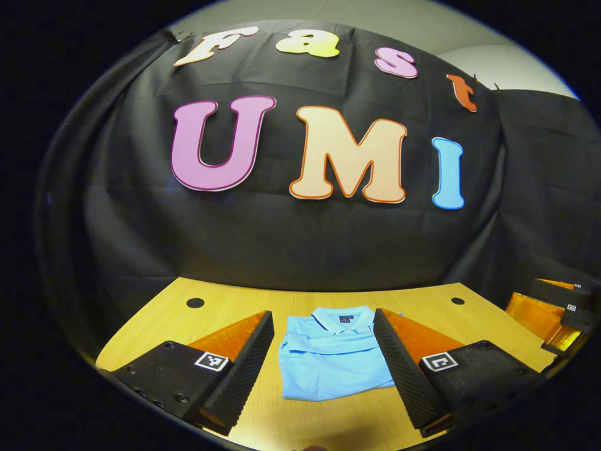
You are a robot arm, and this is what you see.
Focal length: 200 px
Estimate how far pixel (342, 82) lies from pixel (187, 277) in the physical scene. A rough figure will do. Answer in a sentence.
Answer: A string stretched from pixel (187, 277) to pixel (342, 82) would measure 86 cm.
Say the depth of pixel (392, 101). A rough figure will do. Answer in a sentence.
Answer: The z-distance from the camera to pixel (392, 101) is 49 cm.
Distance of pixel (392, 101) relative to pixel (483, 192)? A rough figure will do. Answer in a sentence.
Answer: As the crow flies, pixel (483, 192) to pixel (392, 101) is 53 cm.
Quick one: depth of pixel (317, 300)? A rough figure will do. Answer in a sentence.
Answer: Seen from the camera, pixel (317, 300) lies at a depth of 53 cm.
